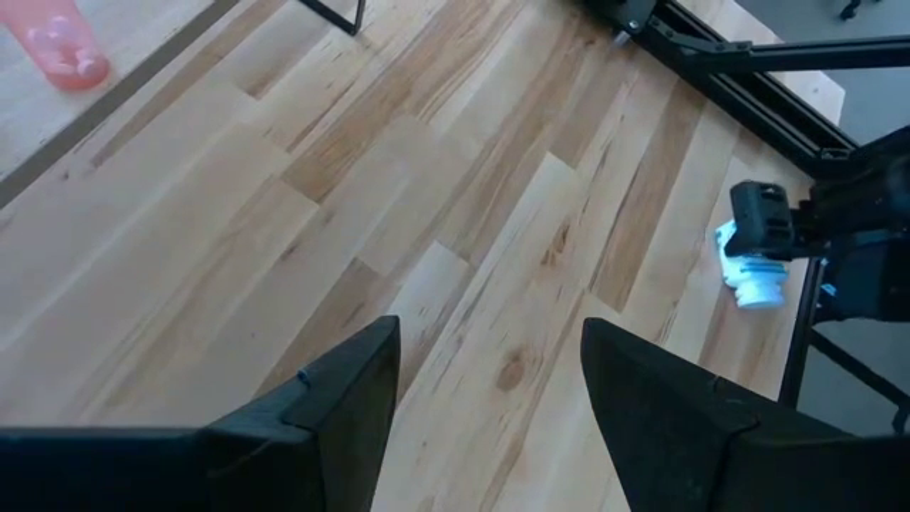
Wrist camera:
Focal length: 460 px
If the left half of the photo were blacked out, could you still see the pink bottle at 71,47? No
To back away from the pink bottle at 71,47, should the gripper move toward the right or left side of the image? Right
